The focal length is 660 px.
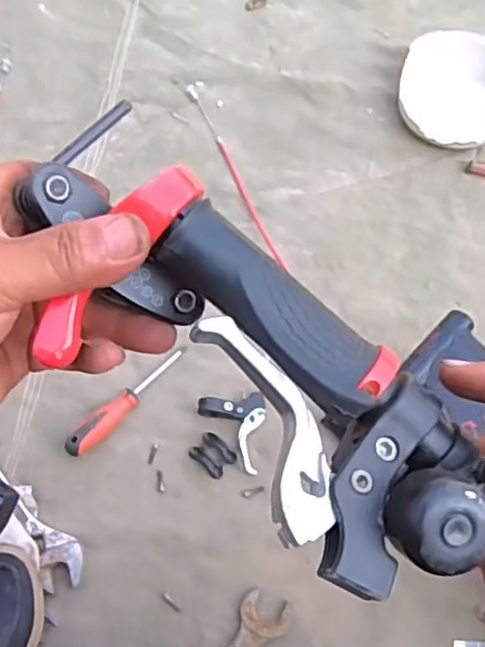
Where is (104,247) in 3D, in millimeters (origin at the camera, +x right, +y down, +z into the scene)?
(-48, -26, 227)

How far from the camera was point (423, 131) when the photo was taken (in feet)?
3.297

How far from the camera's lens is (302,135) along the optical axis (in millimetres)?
1015

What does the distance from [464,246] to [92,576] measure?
0.668 metres

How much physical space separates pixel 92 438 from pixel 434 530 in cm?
62.3

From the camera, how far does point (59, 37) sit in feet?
3.403

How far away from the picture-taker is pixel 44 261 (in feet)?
0.735

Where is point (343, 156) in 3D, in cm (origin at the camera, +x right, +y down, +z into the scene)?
(14.0, -23.6, 101.0)

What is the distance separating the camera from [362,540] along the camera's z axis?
22.5 cm

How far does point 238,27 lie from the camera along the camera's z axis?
108.4 cm

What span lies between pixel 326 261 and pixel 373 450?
2.343 feet

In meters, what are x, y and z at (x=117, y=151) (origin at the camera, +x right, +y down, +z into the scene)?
(-0.188, -0.252, 0.995)

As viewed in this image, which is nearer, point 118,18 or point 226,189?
point 226,189

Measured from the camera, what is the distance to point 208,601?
0.727 metres

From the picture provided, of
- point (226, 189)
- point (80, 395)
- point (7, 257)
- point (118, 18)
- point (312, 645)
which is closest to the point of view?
point (7, 257)

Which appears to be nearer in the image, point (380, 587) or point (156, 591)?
point (380, 587)

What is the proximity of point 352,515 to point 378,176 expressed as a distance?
2.716 feet

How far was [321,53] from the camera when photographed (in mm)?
1081

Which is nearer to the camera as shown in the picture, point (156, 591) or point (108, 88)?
point (156, 591)

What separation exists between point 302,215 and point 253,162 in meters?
0.106

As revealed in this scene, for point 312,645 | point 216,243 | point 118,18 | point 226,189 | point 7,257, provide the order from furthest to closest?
point 118,18 → point 226,189 → point 312,645 → point 216,243 → point 7,257

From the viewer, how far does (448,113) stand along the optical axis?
100.9 cm

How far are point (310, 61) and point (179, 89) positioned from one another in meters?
0.207
